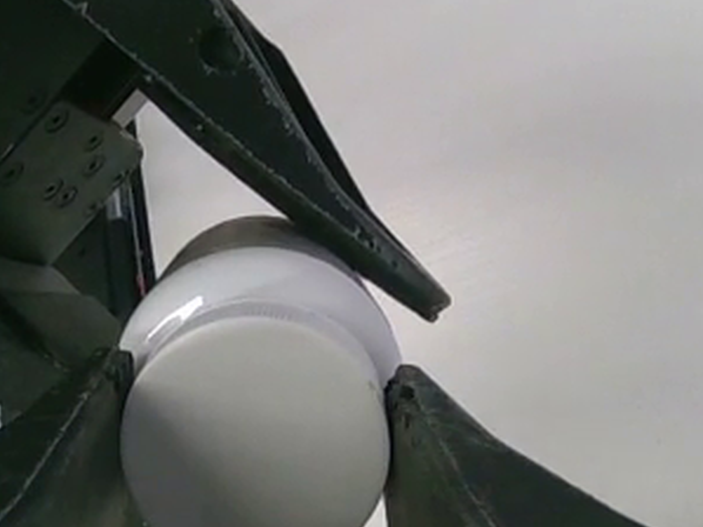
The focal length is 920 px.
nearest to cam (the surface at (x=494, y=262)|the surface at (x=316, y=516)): The surface at (x=316, y=516).
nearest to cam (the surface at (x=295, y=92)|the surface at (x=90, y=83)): The surface at (x=90, y=83).
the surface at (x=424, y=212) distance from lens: 20.6 inches.
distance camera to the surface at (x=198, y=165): 22.9 inches.
